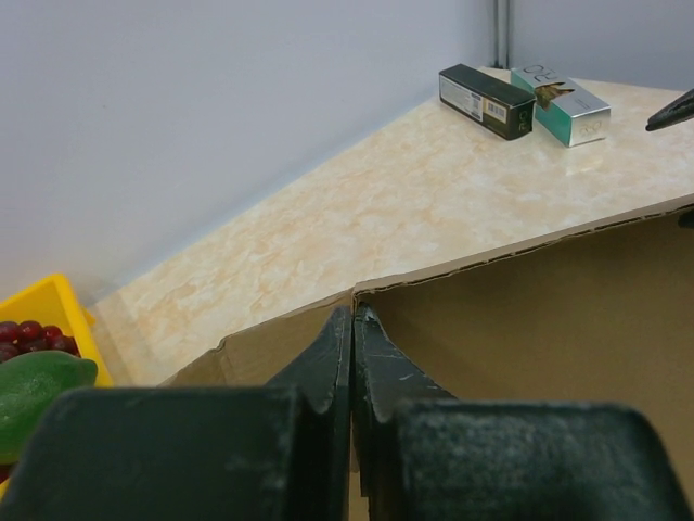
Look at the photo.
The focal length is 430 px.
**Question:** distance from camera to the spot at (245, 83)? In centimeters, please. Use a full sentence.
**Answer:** The distance between the lens and the spot at (245, 83) is 53.3 cm.

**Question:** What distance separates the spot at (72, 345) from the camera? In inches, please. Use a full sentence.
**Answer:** From the lens, the spot at (72, 345) is about 15.8 in away.

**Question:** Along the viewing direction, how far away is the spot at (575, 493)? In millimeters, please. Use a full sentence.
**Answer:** The spot at (575, 493) is at a depth of 29 mm.

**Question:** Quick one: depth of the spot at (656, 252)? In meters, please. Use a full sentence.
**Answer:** Looking through the camera, the spot at (656, 252) is about 0.203 m away.

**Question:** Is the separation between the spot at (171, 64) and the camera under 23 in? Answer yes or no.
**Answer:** yes

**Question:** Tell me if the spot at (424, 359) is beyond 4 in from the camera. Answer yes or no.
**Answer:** yes

